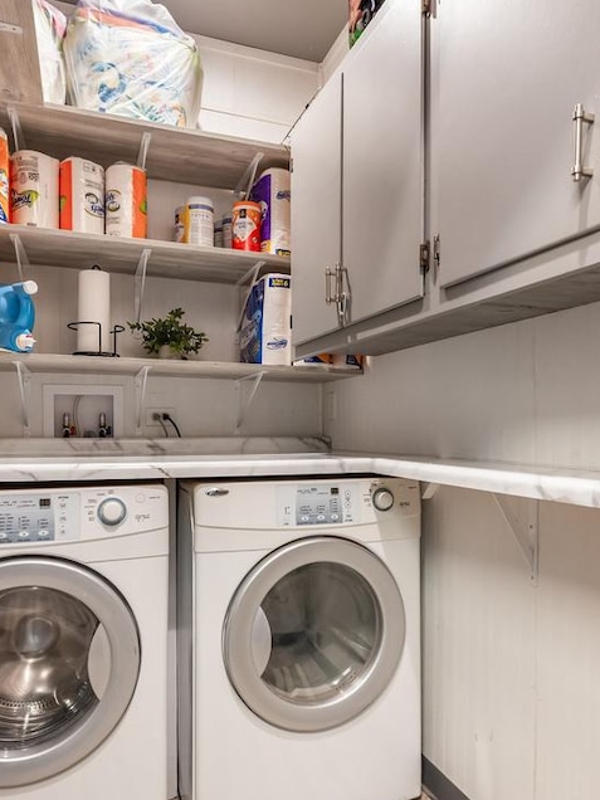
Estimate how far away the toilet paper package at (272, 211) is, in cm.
224.8
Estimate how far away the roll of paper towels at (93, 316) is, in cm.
210.7
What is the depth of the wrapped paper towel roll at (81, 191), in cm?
200.8
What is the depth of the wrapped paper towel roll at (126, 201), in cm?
206.6
